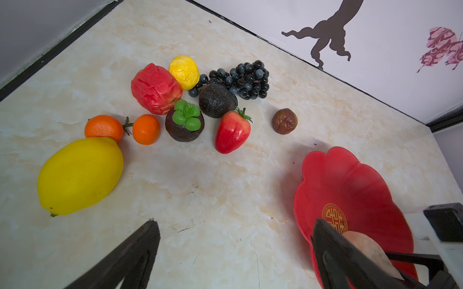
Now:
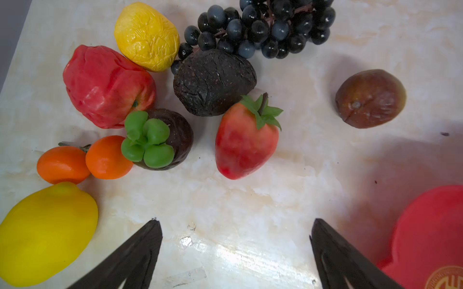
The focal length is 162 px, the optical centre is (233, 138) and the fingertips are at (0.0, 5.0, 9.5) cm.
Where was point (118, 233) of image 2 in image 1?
[133, 190]
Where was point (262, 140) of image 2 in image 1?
[244, 128]
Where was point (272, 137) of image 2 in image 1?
[248, 129]
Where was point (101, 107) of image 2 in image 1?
[163, 93]
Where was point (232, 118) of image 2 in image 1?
[230, 114]
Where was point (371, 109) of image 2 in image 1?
[286, 122]
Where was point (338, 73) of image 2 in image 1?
[271, 112]
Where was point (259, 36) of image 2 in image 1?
[240, 85]
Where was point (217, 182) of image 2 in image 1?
[213, 157]
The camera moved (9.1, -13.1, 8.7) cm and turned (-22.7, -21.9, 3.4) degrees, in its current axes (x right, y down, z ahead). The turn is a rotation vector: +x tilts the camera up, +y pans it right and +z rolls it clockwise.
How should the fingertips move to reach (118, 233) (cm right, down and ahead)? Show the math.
In image 1: (133, 190)
Lens distortion: small
With the camera's turn undone = (133, 190) rotated by (22.7, 21.9, -3.4) degrees = (209, 124)
Parallax in y = 124 − 233 = -109 px
Pixels from centre = 124 − 138 = -14 px
Depth = (focal length × move down − pixels from centre × move ahead) ÷ parallax = (162 × (-13.1) − (-14) × 8.7) ÷ (-109) = (-2122.2 − (-121.8)) ÷ (-109) = -2000.4 ÷ (-109) = 18.4 cm
Right of the camera ≈ -13.1 cm
Down from the camera ≈ 10.1 cm
Offset = (right, down, depth) − fingertips = (-13.1, 10.1, 18.4) − (0.0, 5.0, 9.5) = (-13.1, 5.1, 8.9) cm
Is that point where the fingertips would close? no
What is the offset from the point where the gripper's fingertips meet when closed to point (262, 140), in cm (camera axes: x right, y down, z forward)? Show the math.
In image 1: (244, 128)
Lens distortion: small
With the camera's turn undone = (244, 128) rotated by (22.7, 21.9, -3.4) degrees = (315, 49)
Parallax in y = 49 − 140 = -91 px
Pixels from centre = 49 − 138 = -89 px
Depth = (focal length × move down − pixels from centre × move ahead) ÷ parallax = (162 × (-13.1) − (-89) × 8.7) ÷ (-91) = (-2122.2 − (-774.3)) ÷ (-91) = -1347.9 ÷ (-91) = 14.8 cm
Right of the camera = (x − centre x) × depth ÷ focal length = (262 − 233) × 14.8 ÷ 162 = 2.6 cm
Down from the camera = (y − centre y) × depth ÷ focal length = (140 − 138) × 14.8 ÷ 162 = 0.2 cm
Offset = (right, down, depth) − fingertips = (2.6, 0.2, 14.8) − (0.0, 5.0, 9.5) = (2.6, -4.8, 5.3) cm
Is that point where the fingertips would close? no
